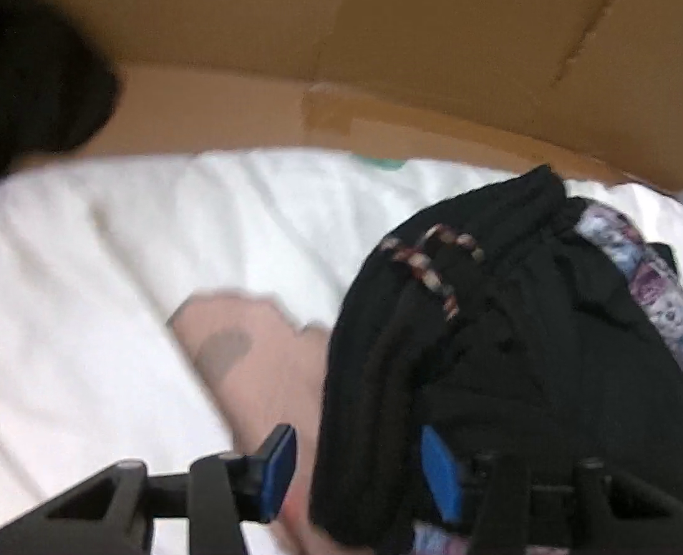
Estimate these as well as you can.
### Is the surface at (45, 406) set back farther from the camera than the surface at (41, 140)?
no

### What distance is there between the surface at (45, 406) and the surface at (462, 232)?
24.1cm

### From the viewpoint of this shot, is the surface at (584, 479) under 5cm away?
no

### At what distance from the camera does the surface at (462, 232) appear?
26.1cm

### So is the surface at (295, 356) further from the camera than 10cm, would you say?
yes

### From where this photo was taken, how far away is the surface at (682, 414)?
25.9cm

### What's the straight distance from the surface at (41, 140) over to the surface at (682, 414)?
50.6cm

